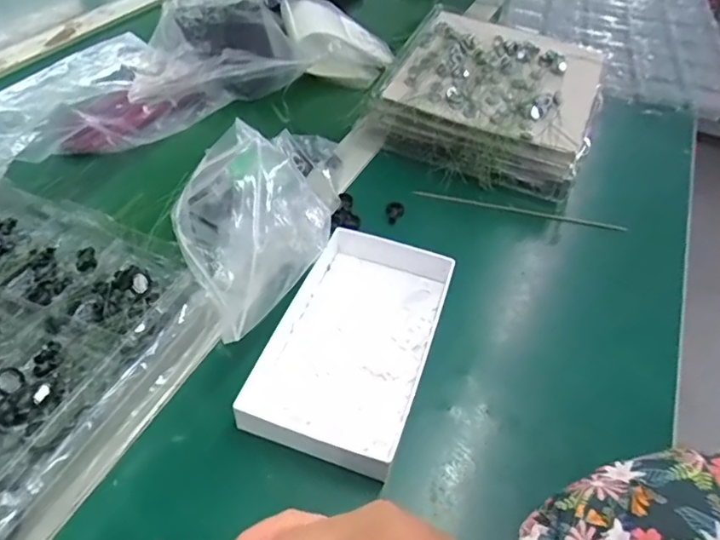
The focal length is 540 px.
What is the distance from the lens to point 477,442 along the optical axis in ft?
1.136

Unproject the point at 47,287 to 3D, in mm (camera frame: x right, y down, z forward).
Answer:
(-207, 12, 358)

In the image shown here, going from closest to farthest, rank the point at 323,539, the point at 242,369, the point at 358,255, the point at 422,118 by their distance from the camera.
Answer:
1. the point at 323,539
2. the point at 242,369
3. the point at 358,255
4. the point at 422,118

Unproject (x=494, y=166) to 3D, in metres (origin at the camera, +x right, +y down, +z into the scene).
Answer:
(0.127, -0.098, 0.511)

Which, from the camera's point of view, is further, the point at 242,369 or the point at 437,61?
the point at 437,61

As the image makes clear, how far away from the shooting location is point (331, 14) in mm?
676

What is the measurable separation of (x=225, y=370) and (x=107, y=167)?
1.110 ft

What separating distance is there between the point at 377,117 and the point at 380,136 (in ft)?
0.061

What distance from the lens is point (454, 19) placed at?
59.7 centimetres

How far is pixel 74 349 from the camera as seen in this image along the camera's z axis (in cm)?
33.7

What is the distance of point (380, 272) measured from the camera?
44.2 cm

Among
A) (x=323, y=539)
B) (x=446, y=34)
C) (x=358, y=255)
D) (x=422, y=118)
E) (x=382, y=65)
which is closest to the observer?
(x=323, y=539)

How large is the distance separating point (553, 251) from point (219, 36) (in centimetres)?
41.6

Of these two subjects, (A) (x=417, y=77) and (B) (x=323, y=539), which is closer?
(B) (x=323, y=539)

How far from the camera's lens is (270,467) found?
326mm

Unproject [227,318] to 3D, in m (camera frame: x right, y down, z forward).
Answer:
(-0.085, 0.031, 0.346)

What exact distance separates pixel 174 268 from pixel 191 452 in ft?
0.408

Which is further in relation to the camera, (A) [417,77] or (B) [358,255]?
(A) [417,77]

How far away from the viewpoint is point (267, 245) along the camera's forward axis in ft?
1.141

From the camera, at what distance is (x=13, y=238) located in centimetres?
39.7

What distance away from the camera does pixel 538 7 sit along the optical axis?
2.762 feet

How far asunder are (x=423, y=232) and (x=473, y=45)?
241mm

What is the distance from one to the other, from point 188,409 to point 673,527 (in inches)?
10.85
